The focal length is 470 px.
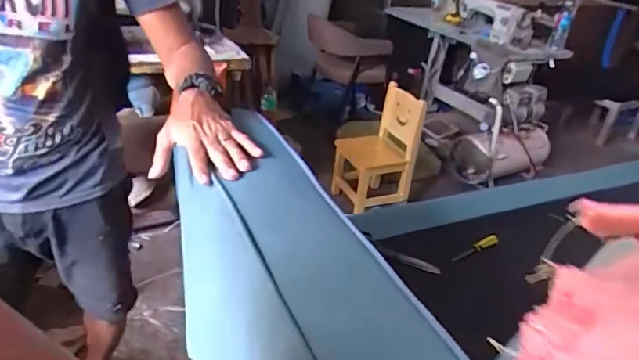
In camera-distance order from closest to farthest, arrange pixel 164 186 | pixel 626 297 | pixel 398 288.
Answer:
pixel 626 297 < pixel 398 288 < pixel 164 186

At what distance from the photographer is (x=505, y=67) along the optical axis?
2351 millimetres

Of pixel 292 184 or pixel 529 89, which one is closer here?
pixel 292 184

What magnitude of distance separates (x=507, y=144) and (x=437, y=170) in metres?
0.41

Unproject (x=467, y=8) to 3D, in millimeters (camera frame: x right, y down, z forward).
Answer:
(809, -937, 2558)

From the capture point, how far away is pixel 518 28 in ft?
8.12

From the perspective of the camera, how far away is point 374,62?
2.88m

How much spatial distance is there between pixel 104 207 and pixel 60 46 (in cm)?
31.3

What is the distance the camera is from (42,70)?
0.79m

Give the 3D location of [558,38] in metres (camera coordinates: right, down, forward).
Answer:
(1.260, -0.744, 2.473)

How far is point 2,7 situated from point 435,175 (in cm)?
228.4

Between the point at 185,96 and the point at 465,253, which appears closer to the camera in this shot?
the point at 185,96

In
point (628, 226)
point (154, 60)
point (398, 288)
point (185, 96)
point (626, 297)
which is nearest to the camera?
point (626, 297)

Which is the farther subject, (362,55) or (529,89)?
(362,55)

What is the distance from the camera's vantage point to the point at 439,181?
8.802ft

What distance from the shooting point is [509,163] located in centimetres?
271.6

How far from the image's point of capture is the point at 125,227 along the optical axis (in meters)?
1.06

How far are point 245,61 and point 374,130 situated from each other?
0.92 metres

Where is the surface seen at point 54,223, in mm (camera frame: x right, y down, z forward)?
(-514, 84, 910)

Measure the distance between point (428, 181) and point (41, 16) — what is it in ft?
7.34

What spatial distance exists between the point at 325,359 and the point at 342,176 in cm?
214.0

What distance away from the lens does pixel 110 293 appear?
107.8 cm

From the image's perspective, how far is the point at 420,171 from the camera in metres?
2.69
